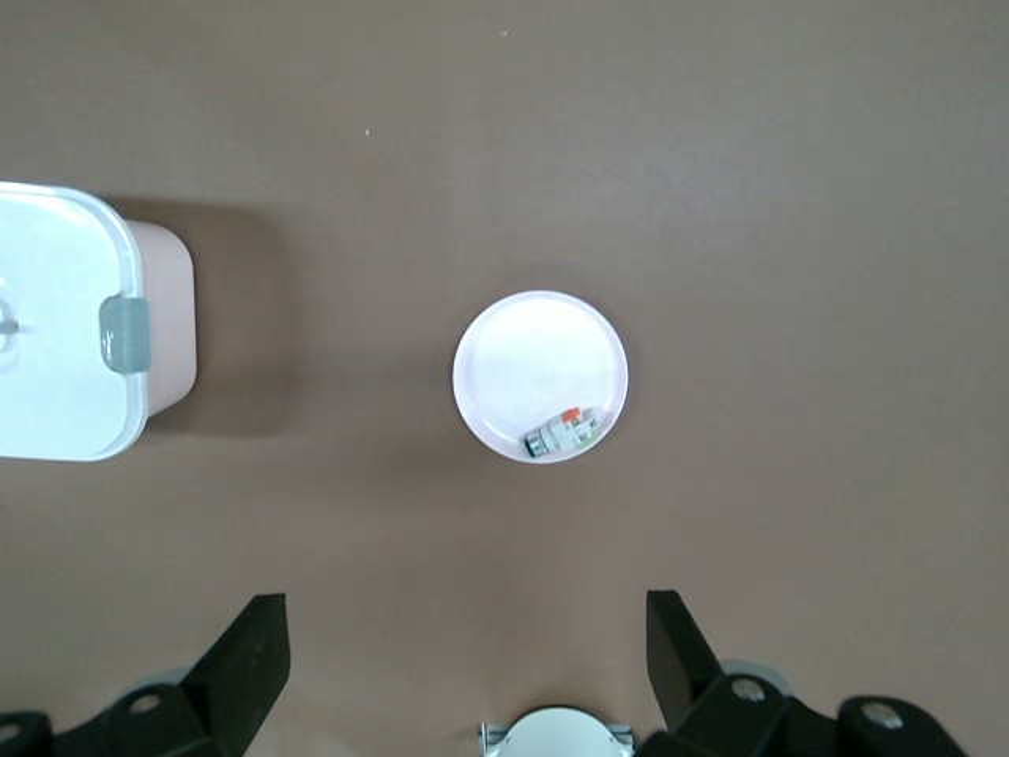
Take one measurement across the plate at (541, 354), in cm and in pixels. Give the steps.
Physical span ≈ 18.5 cm
Opposite edges: (453, 376), (626, 376)
Span in pixels = 626 - 453 = 173 px
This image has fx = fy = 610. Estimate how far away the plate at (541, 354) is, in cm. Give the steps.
Depth = focal length * physical span / span in pixels = 610 * 18.5 / 173 = 65.2 cm
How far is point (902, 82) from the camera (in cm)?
58.7
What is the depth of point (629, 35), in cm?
59.3
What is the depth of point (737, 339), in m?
0.64
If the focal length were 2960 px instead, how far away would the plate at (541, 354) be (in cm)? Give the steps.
Depth = focal length * physical span / span in pixels = 2960 * 18.5 / 173 = 316.5 cm
